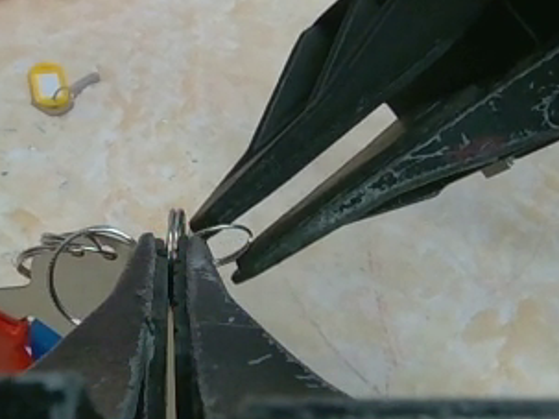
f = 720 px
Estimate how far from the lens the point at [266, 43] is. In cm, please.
Around 52.7 cm.
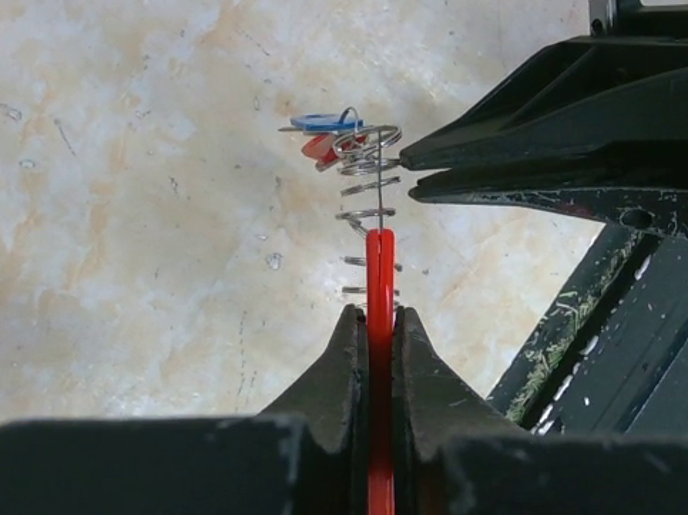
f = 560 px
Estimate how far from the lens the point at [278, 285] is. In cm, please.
Around 31.6 cm.
